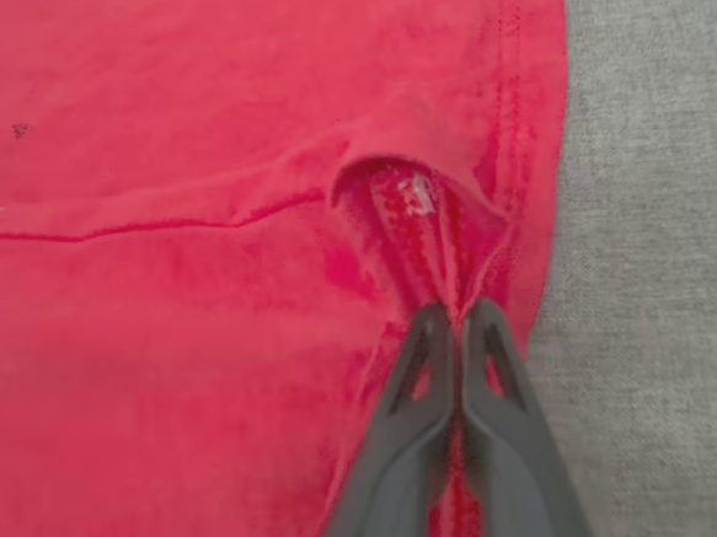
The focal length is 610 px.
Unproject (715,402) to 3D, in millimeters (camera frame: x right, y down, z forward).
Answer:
(71, 27, 114)

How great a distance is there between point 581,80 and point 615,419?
0.086 metres

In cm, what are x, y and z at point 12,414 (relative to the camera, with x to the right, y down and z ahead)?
(-8.1, 3.4, 15.7)

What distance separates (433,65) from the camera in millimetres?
154

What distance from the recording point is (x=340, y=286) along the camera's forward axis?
0.446 ft

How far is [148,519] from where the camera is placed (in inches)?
5.51

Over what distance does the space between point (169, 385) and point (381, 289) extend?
0.055 meters

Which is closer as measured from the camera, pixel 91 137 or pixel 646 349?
pixel 646 349

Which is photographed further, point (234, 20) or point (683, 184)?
point (234, 20)

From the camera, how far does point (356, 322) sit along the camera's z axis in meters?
0.132

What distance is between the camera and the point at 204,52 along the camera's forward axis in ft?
0.588

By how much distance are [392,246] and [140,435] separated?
73mm

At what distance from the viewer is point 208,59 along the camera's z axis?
0.178 m

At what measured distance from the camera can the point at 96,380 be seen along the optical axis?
0.152 metres

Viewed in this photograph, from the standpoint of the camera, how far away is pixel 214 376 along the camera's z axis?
0.468 ft

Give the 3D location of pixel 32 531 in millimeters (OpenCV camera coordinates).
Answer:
(-72, 59, 149)

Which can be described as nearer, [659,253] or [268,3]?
[659,253]

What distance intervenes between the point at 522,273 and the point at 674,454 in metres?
0.046

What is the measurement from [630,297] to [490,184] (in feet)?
0.131

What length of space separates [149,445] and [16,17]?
0.157 metres

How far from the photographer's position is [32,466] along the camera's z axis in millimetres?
152
